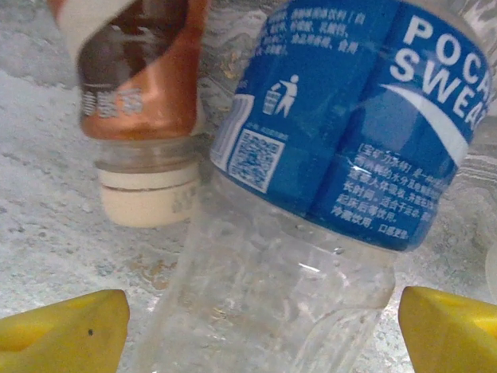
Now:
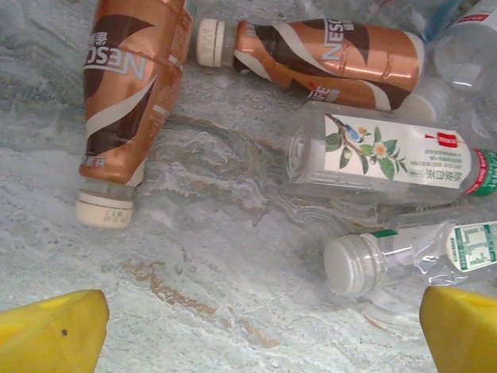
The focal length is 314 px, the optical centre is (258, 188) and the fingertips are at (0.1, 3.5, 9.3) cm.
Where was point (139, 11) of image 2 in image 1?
out of view
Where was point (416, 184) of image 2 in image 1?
out of view
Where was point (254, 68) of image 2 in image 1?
out of view
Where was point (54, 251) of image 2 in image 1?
[21, 244]
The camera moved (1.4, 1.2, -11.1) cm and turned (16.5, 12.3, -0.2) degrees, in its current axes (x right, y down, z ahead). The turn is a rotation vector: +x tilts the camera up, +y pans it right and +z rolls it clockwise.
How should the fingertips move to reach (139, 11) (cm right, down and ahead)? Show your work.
In image 1: out of view, so can't triangulate
Depth by eye ≈ 17.4 cm
Right of the camera = (x - centre x) * depth / focal length = (139 - 258) * 17.4 / 314 = -6.6 cm
Down from the camera = (y - centre y) * depth / focal length = (11 - 188) * 17.4 / 314 = -9.8 cm
Offset = (right, down, depth) - fingertips = (-6.6, -9.8, 17.4) - (0.1, 3.5, 9.3) = (-6.7, -13.3, 8.1) cm
Would closing now pinch that exact spot? no
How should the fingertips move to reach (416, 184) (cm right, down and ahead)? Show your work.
In image 1: out of view, so can't triangulate
Depth by eye ≈ 21.3 cm
Right of the camera = (x - centre x) * depth / focal length = (416 - 258) * 21.3 / 314 = 10.7 cm
Down from the camera = (y - centre y) * depth / focal length = (184 - 188) * 21.3 / 314 = -0.3 cm
Offset = (right, down, depth) - fingertips = (10.7, -0.3, 21.3) - (0.1, 3.5, 9.3) = (10.6, -3.8, 12.0) cm
Would closing now pinch that exact spot? no
